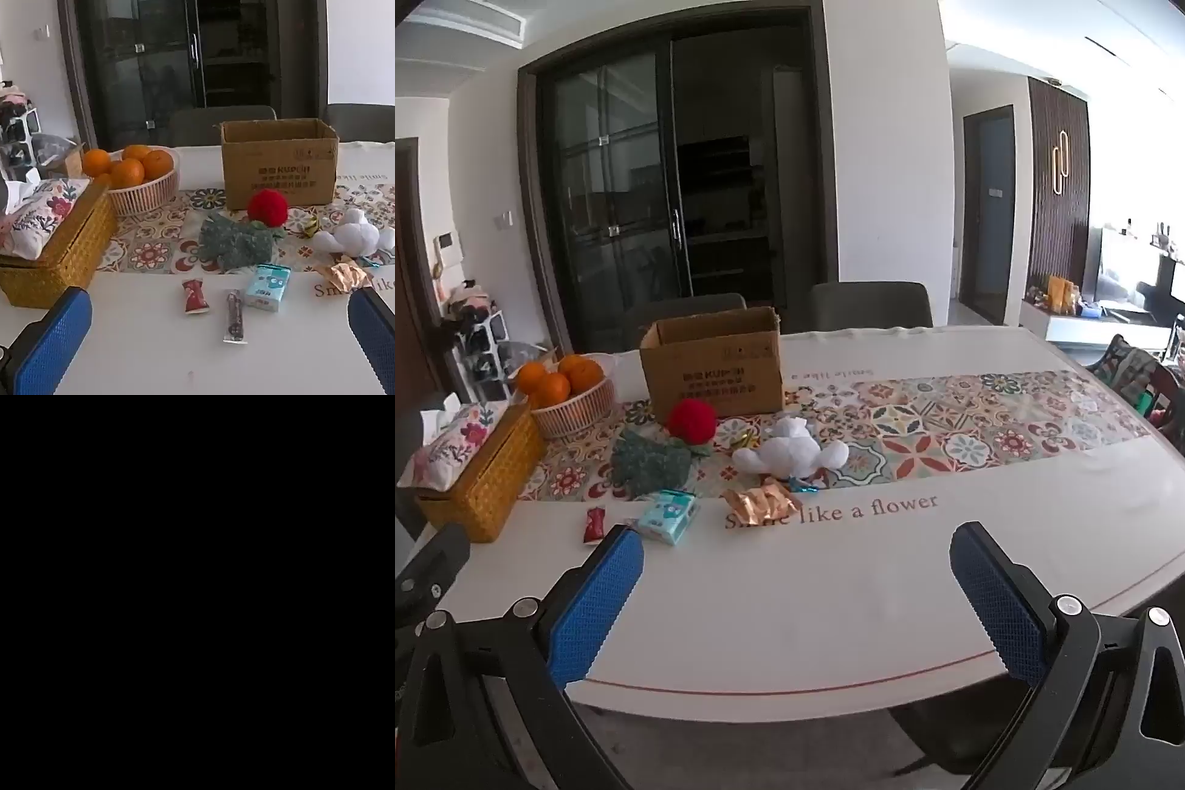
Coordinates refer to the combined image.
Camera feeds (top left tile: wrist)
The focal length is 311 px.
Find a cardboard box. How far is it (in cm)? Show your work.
Location: (279, 160)
Edge pixels: (222, 166), (337, 160)
Span in the image = sqrt((337 - 222)^2 + (166 - 160)^2) = 115 px
True span ≈ 23.2 cm
Depth = focal length * true span / span in the image = 311 * 23.2 / 115 = 62.7 cm
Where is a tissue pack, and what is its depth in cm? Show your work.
Location: (268, 286)
Edge pixels: (250, 281), (284, 291)
Span in the image = sqrt((284 - 250)^2 + (291 - 281)^2) = 35 px
True span ≈ 5.1 cm
Depth = focal length * true span / span in the image = 311 * 5.1 / 35 = 45.3 cm
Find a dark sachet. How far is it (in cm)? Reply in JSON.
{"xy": [234, 316], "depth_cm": 40.0}
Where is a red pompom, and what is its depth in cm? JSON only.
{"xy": [268, 206], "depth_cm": 54.9}
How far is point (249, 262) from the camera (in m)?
0.503
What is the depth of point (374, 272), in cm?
45.8
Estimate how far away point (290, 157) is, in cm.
58.7
